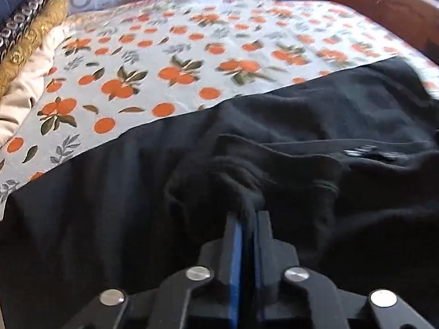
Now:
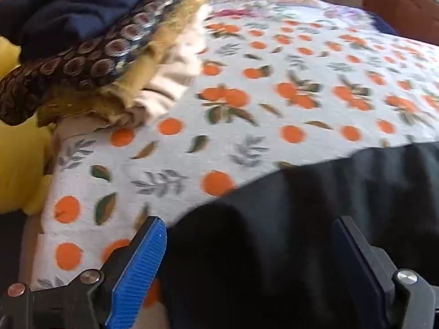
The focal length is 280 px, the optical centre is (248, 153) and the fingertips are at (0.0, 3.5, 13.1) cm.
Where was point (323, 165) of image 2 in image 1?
[99, 148]
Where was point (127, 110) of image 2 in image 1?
out of view
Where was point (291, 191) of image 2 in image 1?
[74, 176]
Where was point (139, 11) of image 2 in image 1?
out of view
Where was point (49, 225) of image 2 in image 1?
out of view
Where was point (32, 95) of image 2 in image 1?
out of view
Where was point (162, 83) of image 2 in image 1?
[6, 111]
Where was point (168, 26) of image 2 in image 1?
[10, 61]
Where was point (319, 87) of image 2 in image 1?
[145, 75]
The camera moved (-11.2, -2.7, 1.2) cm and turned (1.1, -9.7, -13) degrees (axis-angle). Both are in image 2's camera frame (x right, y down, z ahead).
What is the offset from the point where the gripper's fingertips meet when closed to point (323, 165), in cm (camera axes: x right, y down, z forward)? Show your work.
Match in image 1: (99, 148)
Lens distortion: too large to triangulate
Estimated depth ≈ 18.6 cm
Right of the camera = (x − centre x) × depth ÷ focal length = (323 − 248) × 18.6 ÷ 280 = 5.0 cm
Down from the camera = (y − centre y) × depth ÷ focal length = (165 − 153) × 18.6 ÷ 280 = 0.8 cm
From the fingertips = (right, down, depth) − fingertips = (5.0, 0.8, 18.6) − (0.0, 3.5, 13.1) = (5.0, -2.7, 5.5) cm
Between the fingers? no
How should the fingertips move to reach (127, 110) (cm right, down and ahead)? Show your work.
Match in image 1: out of view, so can't triangulate
Estimated depth ≈ 18.4 cm
Right of the camera ≈ -8.7 cm
Down from the camera ≈ -3.1 cm
From the fingertips = (right, down, depth) − fingertips = (-8.7, -3.1, 18.4) − (0.0, 3.5, 13.1) = (-8.7, -6.6, 5.3) cm
Between the fingers? no
